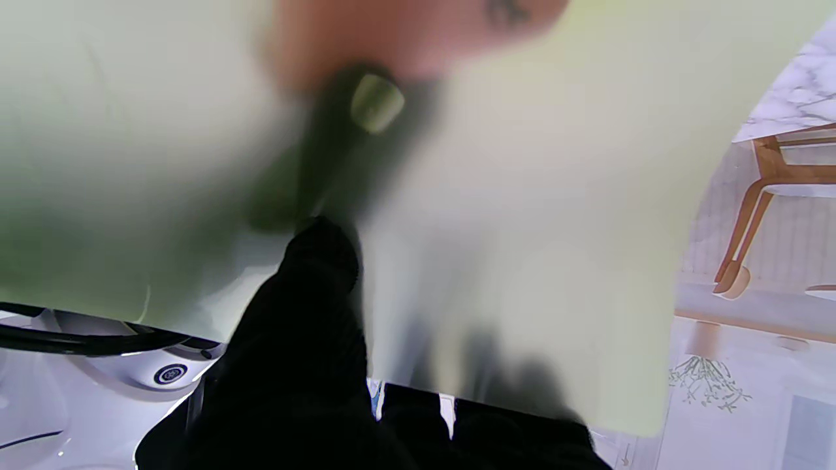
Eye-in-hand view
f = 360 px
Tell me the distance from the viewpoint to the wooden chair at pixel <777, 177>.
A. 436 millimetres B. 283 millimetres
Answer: A. 436 millimetres
